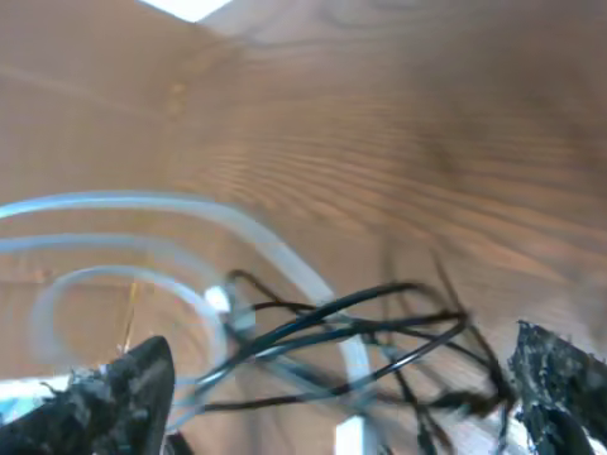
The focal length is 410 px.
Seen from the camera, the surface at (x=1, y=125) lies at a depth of 77.2 centimetres.
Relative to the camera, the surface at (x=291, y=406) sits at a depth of 44.4 centimetres.
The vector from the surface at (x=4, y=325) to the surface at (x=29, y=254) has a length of 14.6 centimetres.
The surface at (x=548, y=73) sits 26.1 centimetres from the camera.
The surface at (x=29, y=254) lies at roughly 83.3 centimetres from the camera.
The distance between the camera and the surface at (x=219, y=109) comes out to 71.1 centimetres.
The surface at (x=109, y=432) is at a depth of 7.7 centimetres.
